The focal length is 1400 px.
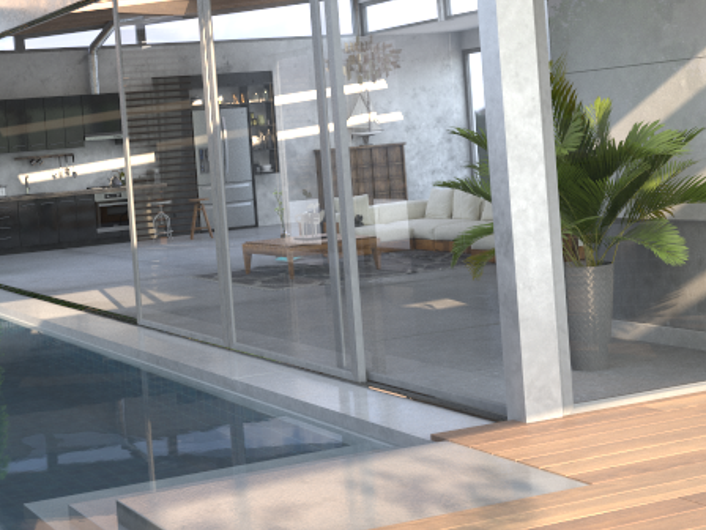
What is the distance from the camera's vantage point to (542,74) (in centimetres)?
670

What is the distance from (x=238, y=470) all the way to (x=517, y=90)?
2.18m

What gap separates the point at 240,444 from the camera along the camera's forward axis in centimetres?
701

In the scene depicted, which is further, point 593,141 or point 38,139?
point 38,139

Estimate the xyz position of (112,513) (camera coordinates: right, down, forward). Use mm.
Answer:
(-1001, 1034, 5825)

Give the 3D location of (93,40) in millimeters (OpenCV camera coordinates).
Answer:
(-3981, -3457, 21118)

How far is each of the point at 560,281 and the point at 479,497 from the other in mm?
1620

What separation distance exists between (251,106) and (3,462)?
3121 mm

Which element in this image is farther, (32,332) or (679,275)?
(32,332)

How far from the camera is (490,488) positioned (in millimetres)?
5613

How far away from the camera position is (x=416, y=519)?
5.20 m

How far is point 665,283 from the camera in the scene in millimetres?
7154

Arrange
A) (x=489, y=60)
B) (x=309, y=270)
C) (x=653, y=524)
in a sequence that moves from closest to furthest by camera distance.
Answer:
(x=653, y=524) → (x=489, y=60) → (x=309, y=270)

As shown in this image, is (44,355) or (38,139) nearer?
(44,355)

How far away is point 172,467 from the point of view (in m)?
6.58

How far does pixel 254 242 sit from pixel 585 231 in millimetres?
2871

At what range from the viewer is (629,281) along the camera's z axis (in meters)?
7.05

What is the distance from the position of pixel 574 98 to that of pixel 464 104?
1.77 ft

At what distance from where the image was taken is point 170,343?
1021 centimetres

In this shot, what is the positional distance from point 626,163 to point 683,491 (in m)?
2.08

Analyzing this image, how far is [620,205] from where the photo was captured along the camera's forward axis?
7.00 metres

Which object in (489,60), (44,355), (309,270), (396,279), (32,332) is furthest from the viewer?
(32,332)

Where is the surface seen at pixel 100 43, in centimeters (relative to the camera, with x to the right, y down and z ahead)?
(-388, -340, 2110)
